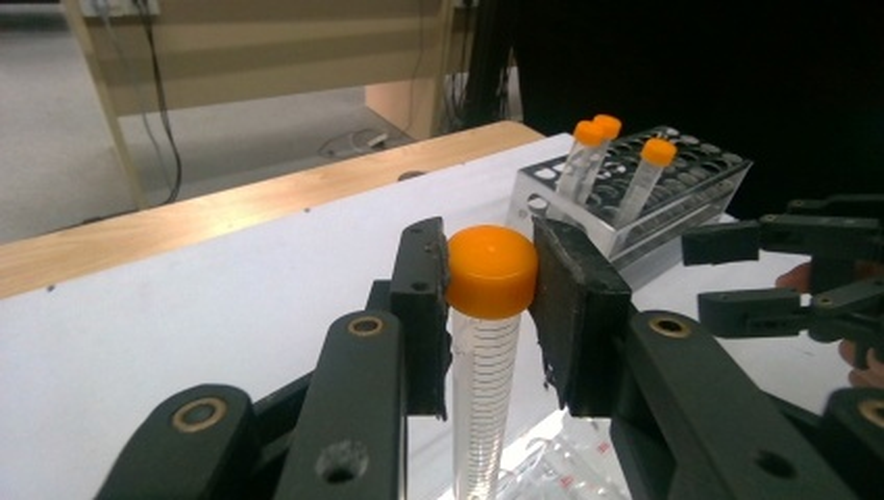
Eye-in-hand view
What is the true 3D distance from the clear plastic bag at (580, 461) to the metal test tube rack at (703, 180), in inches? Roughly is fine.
approx. 13 inches
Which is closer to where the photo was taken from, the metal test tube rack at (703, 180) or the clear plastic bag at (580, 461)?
the clear plastic bag
